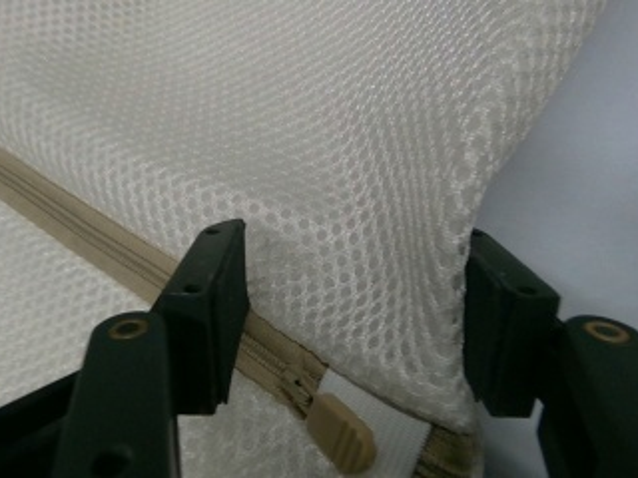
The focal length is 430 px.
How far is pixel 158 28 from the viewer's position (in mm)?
188

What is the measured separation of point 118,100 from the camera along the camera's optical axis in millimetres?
174

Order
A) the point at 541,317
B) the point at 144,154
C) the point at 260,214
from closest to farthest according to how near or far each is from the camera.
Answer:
the point at 541,317 → the point at 260,214 → the point at 144,154

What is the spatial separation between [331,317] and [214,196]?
5.5 centimetres

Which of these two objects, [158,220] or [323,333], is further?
[158,220]

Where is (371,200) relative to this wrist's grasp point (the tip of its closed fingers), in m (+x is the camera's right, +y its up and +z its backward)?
(0.011, 0.017, -0.008)

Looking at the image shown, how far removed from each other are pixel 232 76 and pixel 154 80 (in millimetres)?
33

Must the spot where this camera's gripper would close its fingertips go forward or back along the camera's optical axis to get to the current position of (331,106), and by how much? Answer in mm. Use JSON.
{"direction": "forward", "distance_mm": 44}

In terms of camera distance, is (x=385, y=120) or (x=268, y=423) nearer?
(x=268, y=423)

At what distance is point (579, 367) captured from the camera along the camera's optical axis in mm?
63

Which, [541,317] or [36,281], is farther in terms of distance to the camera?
[36,281]

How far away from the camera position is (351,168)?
0.134 meters

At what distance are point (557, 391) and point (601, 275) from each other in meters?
0.078

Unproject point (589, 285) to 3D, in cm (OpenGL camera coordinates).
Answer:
(8.0, -1.4, -13.1)

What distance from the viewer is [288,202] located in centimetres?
13.2

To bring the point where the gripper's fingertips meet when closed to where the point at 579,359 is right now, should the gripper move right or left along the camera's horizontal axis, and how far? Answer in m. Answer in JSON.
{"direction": "right", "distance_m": 0.033}

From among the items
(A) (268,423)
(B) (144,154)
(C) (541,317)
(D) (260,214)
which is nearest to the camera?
(C) (541,317)

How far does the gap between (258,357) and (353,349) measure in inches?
1.02

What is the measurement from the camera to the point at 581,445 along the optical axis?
6.3 centimetres

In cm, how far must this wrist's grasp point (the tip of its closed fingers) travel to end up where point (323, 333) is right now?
1.8

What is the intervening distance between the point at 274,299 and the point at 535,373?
6.2cm

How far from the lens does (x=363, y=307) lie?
10.5cm

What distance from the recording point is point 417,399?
0.298 feet

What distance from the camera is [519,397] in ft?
0.250

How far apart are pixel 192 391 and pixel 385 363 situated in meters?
0.043

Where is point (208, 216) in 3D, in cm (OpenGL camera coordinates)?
(-3.3, 0.7, -12.7)

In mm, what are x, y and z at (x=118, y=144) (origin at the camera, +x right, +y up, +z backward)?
(-77, 36, -162)
